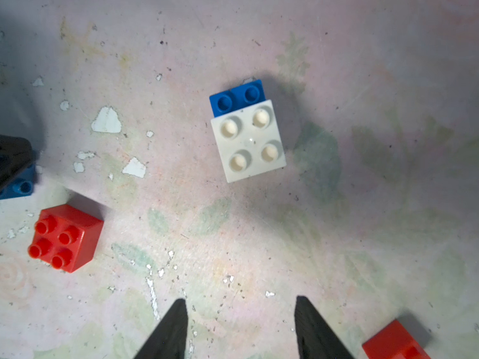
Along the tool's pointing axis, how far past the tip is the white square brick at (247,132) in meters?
The white square brick at (247,132): 0.047 meters.
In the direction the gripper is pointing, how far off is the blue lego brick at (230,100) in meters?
0.068 meters or so.
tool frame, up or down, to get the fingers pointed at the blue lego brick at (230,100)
Move up.
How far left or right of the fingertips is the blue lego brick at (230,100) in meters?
About 0.004 meters left, I think.
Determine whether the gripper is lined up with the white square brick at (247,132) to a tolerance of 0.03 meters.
No.
